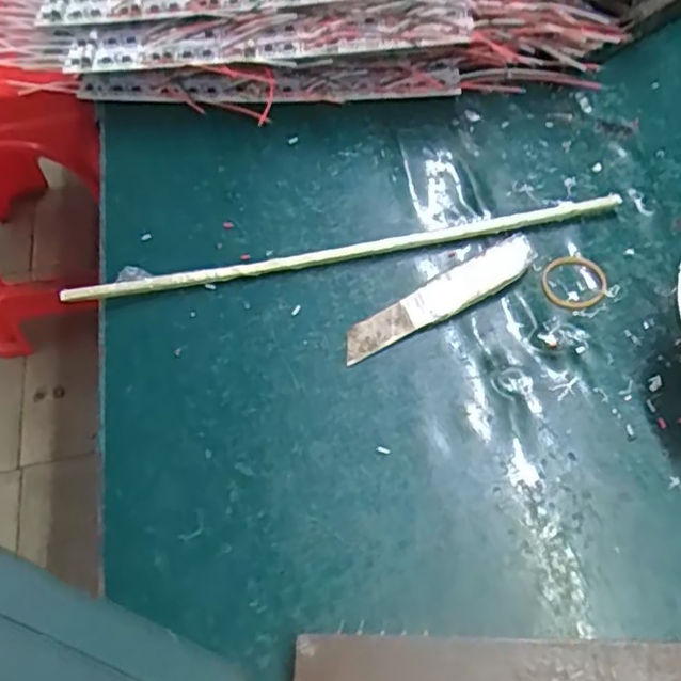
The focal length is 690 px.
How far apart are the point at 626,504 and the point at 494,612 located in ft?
0.23

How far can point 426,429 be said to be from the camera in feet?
0.97

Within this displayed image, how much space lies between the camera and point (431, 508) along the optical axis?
27.7 centimetres

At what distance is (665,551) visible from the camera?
0.27 meters

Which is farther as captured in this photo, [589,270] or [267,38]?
[267,38]

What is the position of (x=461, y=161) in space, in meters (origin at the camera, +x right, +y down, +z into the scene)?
(0.066, -0.097, 0.376)

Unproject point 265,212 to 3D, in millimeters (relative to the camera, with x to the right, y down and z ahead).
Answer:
(-40, -69, 371)

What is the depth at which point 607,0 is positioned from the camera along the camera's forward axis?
408 millimetres

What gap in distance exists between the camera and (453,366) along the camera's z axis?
0.31 metres

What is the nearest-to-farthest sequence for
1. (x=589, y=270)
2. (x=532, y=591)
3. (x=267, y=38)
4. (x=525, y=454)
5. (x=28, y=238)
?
(x=532, y=591) → (x=525, y=454) → (x=589, y=270) → (x=267, y=38) → (x=28, y=238)

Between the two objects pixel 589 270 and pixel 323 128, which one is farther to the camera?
pixel 323 128

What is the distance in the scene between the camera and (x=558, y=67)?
39.8 cm

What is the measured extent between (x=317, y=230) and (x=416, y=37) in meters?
0.12

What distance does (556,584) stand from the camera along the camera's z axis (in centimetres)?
26.1

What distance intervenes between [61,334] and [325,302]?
36.44 inches

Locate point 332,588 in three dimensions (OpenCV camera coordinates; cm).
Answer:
(-0.3, 9.5, 26.4)

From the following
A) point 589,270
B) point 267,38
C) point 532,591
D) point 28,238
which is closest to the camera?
point 532,591

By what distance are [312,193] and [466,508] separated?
0.19 meters

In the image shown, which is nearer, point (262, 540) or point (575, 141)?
point (262, 540)

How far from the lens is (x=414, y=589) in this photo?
26.2cm

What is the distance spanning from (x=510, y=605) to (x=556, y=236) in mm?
183

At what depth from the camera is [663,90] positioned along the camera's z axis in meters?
0.40

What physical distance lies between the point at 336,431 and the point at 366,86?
0.23 m
